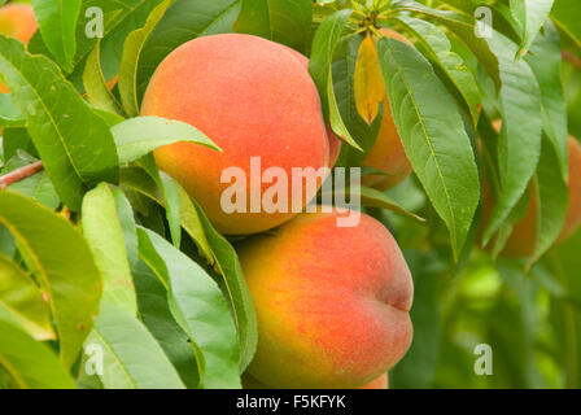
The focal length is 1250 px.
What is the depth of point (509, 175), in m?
0.511
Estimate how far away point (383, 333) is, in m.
0.482
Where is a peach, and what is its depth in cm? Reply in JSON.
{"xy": [237, 119], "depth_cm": 45.1}
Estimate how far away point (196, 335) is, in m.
0.401
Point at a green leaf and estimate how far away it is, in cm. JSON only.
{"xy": [432, 136], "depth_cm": 47.9}
